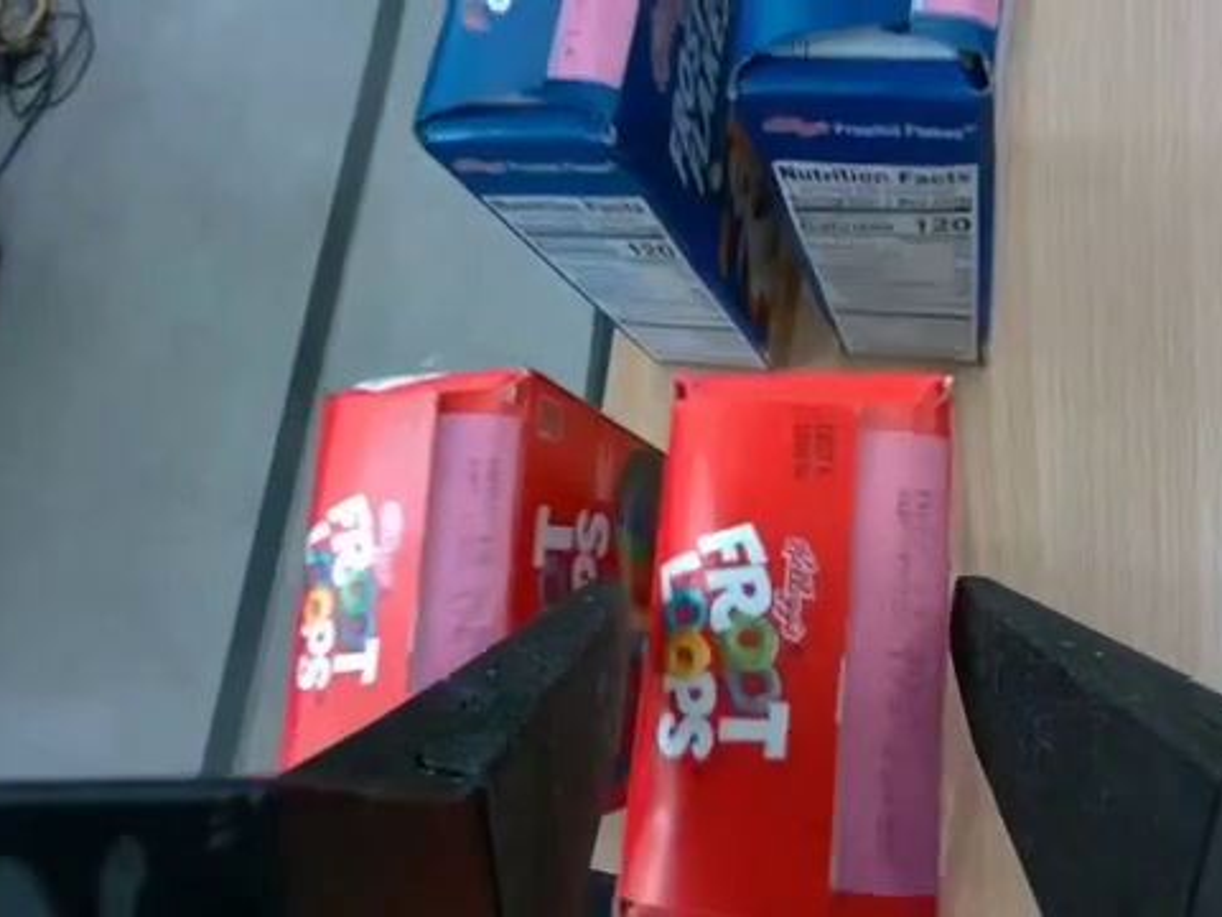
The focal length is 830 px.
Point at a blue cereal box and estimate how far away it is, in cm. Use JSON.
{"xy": [866, 72], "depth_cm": 12.2}
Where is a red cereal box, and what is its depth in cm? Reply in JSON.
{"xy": [787, 762], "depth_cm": 11.2}
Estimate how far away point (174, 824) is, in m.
0.035
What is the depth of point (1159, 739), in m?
0.064
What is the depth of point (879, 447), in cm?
11.8
